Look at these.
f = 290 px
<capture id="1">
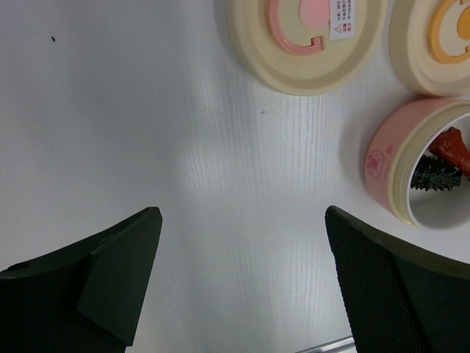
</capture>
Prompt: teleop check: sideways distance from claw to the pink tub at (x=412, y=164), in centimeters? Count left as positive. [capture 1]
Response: -13.3

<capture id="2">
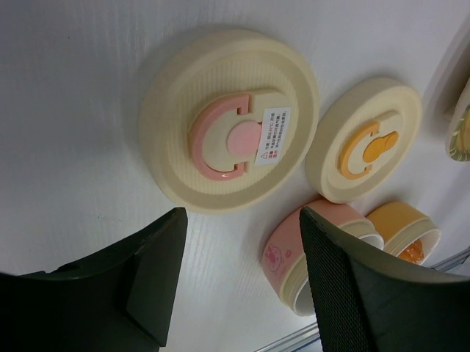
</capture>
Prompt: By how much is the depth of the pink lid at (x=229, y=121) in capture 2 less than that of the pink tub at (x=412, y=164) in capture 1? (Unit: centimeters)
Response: 5.8

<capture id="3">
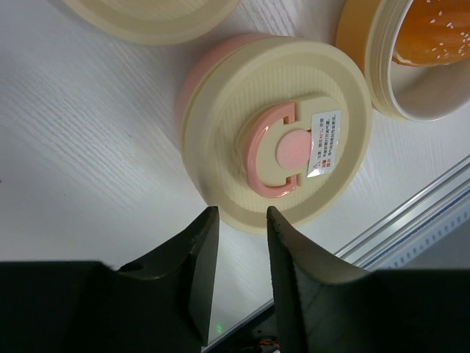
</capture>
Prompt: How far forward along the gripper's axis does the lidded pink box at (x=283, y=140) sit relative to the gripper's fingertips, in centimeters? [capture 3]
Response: 3.1

